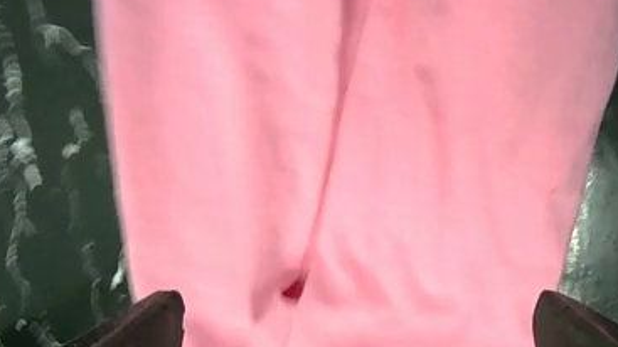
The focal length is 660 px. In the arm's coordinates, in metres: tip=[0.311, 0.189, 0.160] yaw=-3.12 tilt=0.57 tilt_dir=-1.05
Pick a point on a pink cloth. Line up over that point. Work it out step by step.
Pink cloth: pixel (362, 14)
Spot straight below the gripper: (461, 146)
Gap right in the picture ≈ -0.042 m
Gap up in the picture ≈ 0.054 m
Picture right, in the arm's axes = (cos(yaw), sin(yaw)) = (cos(-3.12), sin(-3.12)) = (-1.000, -0.022)
Picture up, in the arm's axes = (-sin(yaw), cos(yaw)) = (0.022, -1.000)
Move = gap right × picture right + gap up × picture up = -0.042 × (-1.000, -0.022) + 0.054 × (0.022, -1.000) = (0.043, -0.053) m
New position = tip + move = (0.311, 0.189) + (0.043, -0.053) = (0.354, 0.136) m
Length of the move = √(0.043² + (-0.053)²) = 0.068 m
Already lined up (within 0.02 m)? 0.068 ≥ 0.02, so no
